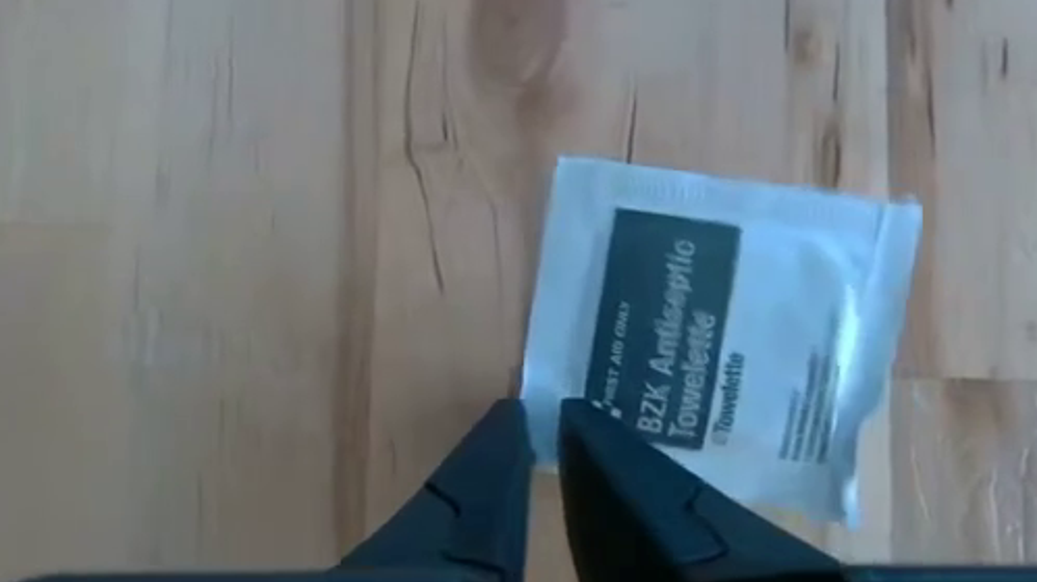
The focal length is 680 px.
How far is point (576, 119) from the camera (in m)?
0.10
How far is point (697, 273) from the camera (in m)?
0.10
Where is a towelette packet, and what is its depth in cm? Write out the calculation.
Location: (722, 333)
Edge pixels: (536, 303), (890, 364)
Size in the image = √((890 − 536)² + (364 − 303)²) = 359 px
True size ≈ 5.7 cm
Depth = focal length × true size / size in the image = 680 × 5.7 / 359 = 10.8 cm
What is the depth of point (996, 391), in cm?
10.9
